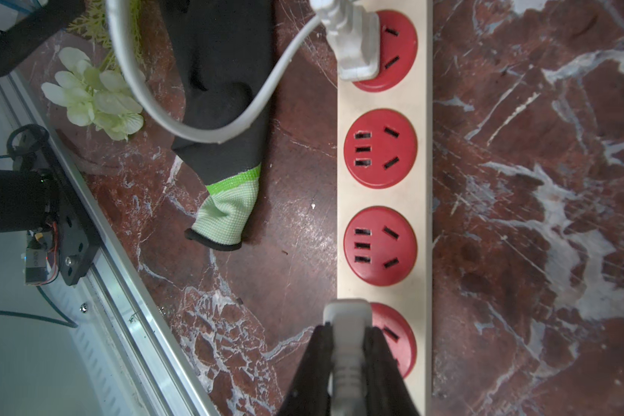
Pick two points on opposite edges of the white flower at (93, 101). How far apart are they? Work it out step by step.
Actual span: about 6.0 cm
Edge pixels: (81, 126), (110, 69)
Span in pixels = sqrt((110 - 81)^2 + (126 - 69)^2) = 64 px
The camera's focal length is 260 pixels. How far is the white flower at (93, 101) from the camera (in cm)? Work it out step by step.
Depth = focal length * actual span / span in pixels = 260 * 6.0 / 64 = 24.4 cm
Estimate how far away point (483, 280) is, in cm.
13.5
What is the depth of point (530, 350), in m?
0.13
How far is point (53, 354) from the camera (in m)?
0.31
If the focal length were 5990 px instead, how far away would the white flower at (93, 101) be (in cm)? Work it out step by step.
Depth = focal length * actual span / span in pixels = 5990 * 6.0 / 64 = 561.6 cm
